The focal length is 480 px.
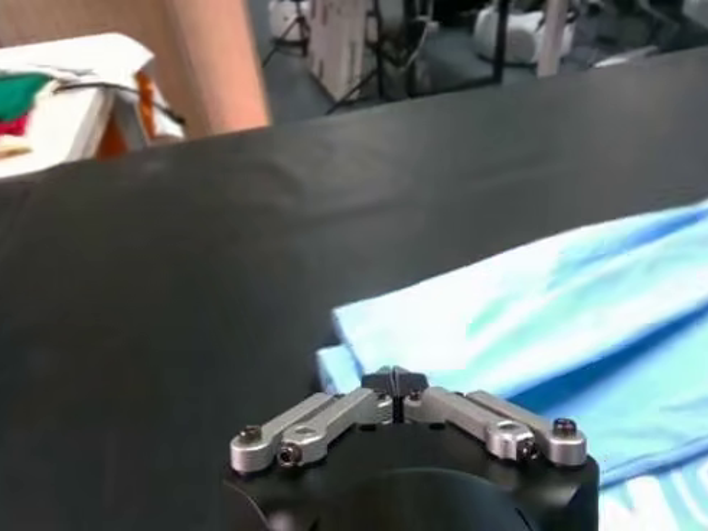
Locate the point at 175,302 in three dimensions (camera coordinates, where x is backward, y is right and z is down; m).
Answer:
(-0.336, -0.125, 0.026)

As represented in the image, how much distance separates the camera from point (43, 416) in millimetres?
276

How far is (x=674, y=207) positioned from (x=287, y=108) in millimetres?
2546

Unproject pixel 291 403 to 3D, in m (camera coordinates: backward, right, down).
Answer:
(-0.266, -0.034, 0.077)

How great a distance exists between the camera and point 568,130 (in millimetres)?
466

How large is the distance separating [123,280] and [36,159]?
27.6 centimetres

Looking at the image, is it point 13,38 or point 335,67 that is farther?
point 335,67

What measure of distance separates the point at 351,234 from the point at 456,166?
133 mm

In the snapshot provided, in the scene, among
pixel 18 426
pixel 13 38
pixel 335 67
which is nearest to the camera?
pixel 18 426

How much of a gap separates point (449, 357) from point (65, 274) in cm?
29.9

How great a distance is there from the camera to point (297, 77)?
9.945 feet

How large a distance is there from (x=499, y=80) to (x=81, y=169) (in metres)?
2.32

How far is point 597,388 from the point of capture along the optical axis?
0.831 feet

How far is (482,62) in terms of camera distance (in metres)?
2.93

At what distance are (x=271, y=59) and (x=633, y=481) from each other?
350.6 cm

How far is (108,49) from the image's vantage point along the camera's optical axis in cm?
87.3

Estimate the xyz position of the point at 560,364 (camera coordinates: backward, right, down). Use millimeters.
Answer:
(-260, 116, 55)

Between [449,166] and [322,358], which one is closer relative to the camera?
[322,358]

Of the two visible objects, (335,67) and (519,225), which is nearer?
(519,225)

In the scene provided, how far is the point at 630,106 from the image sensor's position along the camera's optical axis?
493 mm

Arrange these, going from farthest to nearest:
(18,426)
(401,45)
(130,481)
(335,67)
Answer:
(335,67) → (401,45) → (18,426) → (130,481)

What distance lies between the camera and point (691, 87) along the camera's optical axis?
0.51 m

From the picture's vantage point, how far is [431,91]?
260.8 cm
